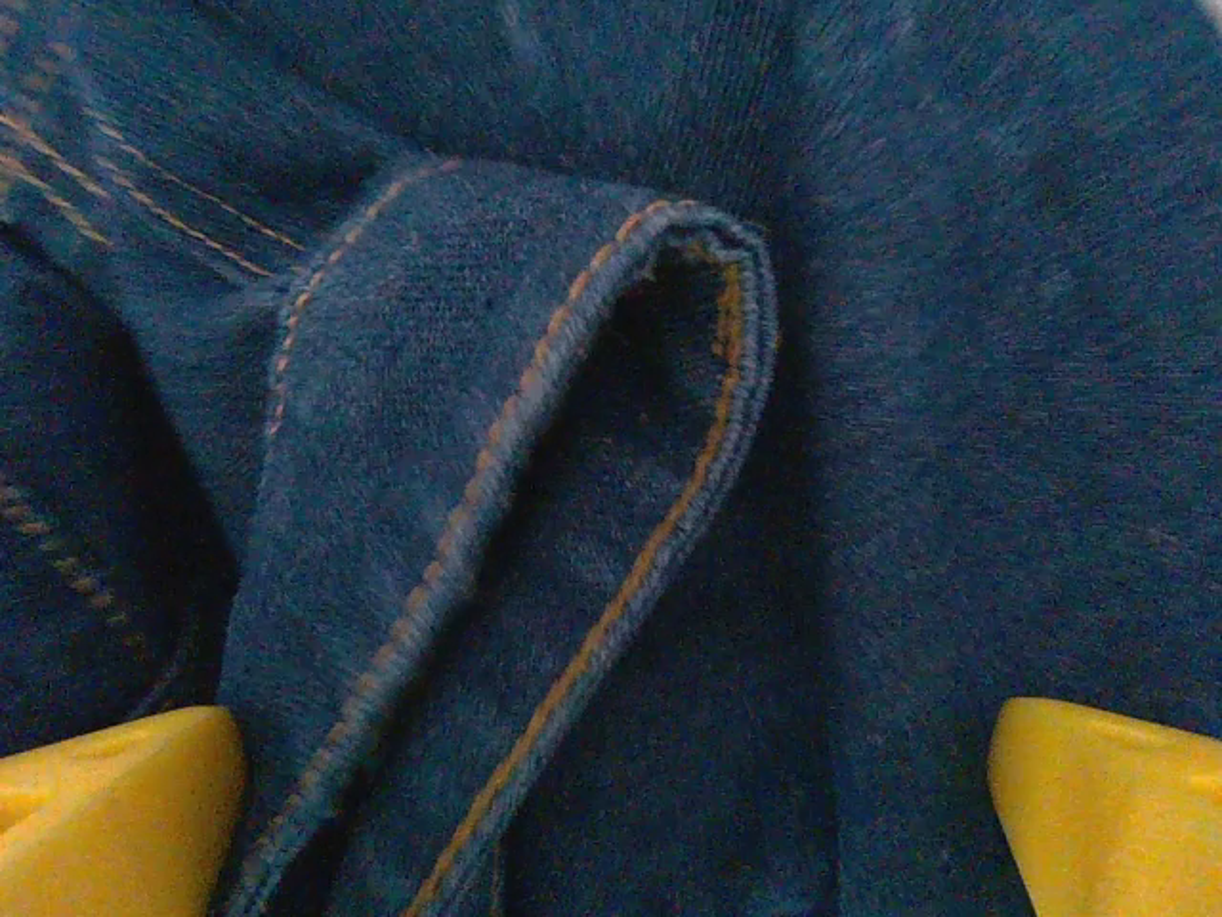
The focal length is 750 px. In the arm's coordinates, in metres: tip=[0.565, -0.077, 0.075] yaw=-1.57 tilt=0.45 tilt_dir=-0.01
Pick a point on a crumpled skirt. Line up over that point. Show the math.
Crumpled skirt: at (573, 478)
Spot straight below the gripper: (613, 707)
Offset right in the image ≈ -0.004 m
Offset up in the image ≈ 0.033 m
Image right, in the arm's axes = (cos(yaw), sin(yaw)) = (cos(-1.57), sin(-1.57)) = (0.001, -1.000)
Image up, in the arm's axes = (-sin(yaw), cos(yaw)) = (1.000, 0.001)
Move = offset right × image right + offset up × image up = -0.004 × (0.001, -1.000) + 0.033 × (1.000, 0.001) = (0.033, 0.004) m
New position = tip + move = (0.565, -0.077) + (0.033, 0.004) = (0.598, -0.073) m
Distance to move = √(0.033² + 0.004²) = 0.033 m
Lined up before moving (within 0.02 m)? 0.033 ≥ 0.02, so no
